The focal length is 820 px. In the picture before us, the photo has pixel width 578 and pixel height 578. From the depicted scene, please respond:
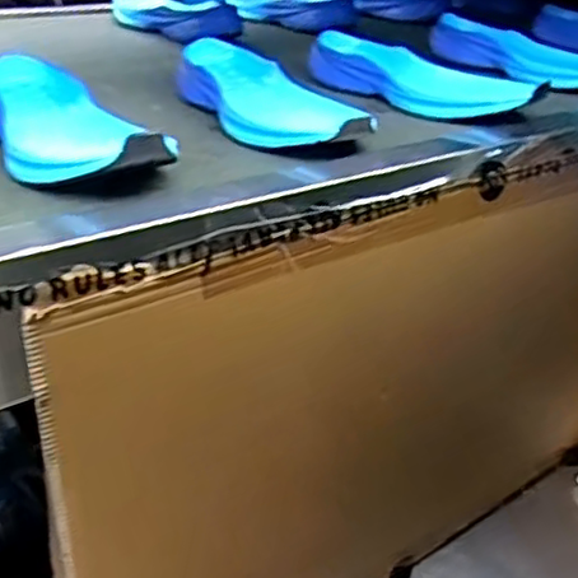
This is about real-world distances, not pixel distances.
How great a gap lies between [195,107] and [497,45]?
420 millimetres

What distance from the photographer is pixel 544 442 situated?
0.96 meters

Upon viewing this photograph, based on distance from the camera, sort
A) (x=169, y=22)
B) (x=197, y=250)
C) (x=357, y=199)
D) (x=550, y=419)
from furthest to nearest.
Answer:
(x=169, y=22), (x=550, y=419), (x=357, y=199), (x=197, y=250)

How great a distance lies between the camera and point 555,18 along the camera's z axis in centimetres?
117.2

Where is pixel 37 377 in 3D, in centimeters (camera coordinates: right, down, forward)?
(-14.6, 5.1, 48.0)

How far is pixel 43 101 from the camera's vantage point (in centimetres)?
64.4

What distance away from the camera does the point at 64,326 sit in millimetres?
477

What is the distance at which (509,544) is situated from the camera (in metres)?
0.88

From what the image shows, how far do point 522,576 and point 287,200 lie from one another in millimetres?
517

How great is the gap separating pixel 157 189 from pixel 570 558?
613 mm

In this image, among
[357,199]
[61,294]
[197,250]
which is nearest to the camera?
[61,294]

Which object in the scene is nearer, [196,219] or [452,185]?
[196,219]

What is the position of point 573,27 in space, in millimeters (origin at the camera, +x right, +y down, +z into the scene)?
(406, -374, 1148)

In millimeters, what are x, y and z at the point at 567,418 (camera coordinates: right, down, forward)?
(332, 154, 973)

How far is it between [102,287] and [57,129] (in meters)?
0.17

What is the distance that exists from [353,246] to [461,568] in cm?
40.6

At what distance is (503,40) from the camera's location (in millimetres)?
970

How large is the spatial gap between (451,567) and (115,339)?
491 millimetres

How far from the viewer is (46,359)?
1.562 ft

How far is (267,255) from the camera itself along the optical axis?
1.815 ft

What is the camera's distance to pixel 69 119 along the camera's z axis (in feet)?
2.02

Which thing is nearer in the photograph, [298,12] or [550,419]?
[550,419]

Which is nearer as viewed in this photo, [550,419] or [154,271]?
[154,271]
